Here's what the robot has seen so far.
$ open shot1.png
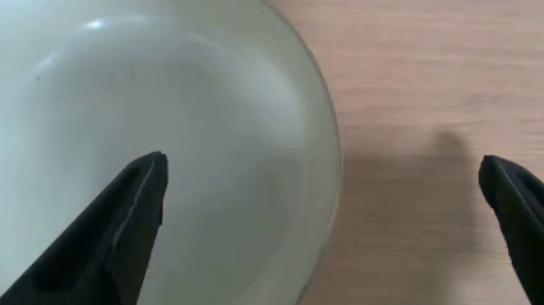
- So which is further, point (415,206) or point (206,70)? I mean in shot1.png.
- Point (206,70).
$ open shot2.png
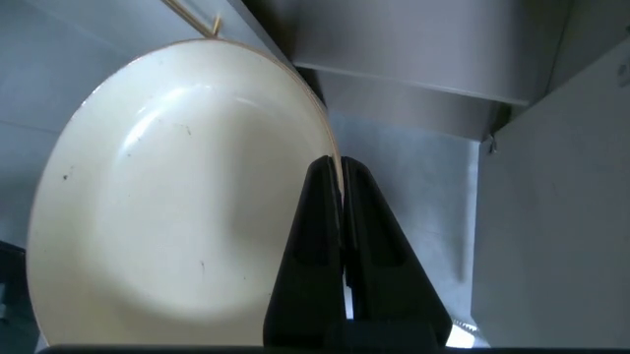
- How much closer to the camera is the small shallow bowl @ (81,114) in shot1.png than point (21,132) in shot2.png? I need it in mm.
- 400 mm.
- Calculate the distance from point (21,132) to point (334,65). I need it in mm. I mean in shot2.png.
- 565 mm.
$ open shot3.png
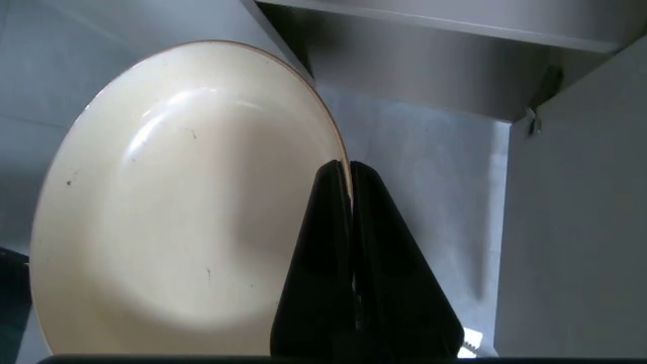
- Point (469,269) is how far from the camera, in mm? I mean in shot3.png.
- 672 mm.
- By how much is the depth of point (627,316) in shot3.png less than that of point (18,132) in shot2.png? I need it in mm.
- 319 mm.
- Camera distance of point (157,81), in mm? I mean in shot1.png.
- 163 mm.
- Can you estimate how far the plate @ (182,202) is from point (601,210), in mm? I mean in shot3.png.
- 329 mm.
